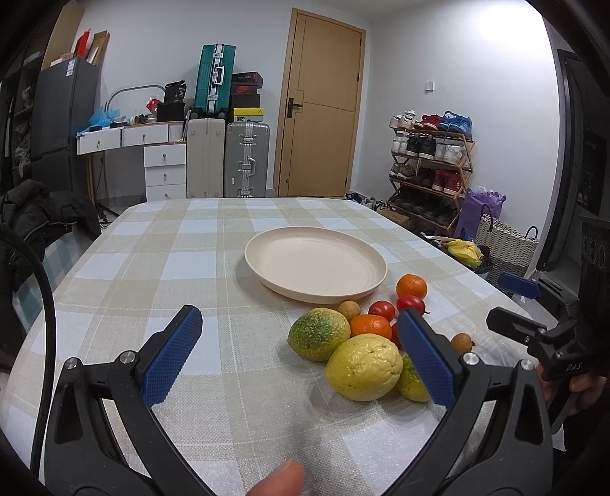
In this photo, does the spot at (111, 192) lie less than 4 m from the point the shot was taken from? (Y/N)
Y.

Please tell me the depth of the spot at (407, 224) as seen from the camera. (in meters) No need to be exact.
1.9 m.

Measure the spot at (105, 159) to the spot at (111, 192), straight line. (in meters) No need to be exact.
0.4 m.

how far is the spot at (202, 136) from the spot at (367, 194) in real life
(in meters) No need to be exact.
2.2 m.

The spot at (202, 136) closer than 3 m to the lens? (Y/N)
Y.

